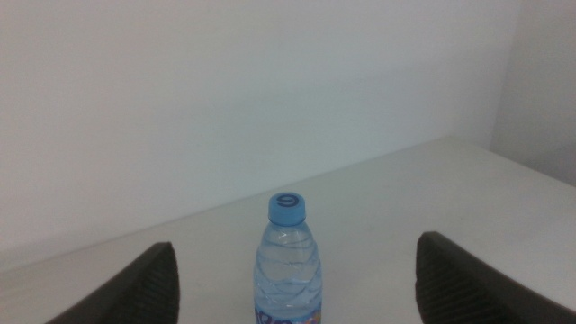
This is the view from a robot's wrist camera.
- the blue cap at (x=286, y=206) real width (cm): 3
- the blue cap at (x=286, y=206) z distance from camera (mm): 336
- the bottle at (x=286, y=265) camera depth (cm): 34
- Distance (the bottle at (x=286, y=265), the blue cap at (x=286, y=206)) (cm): 5
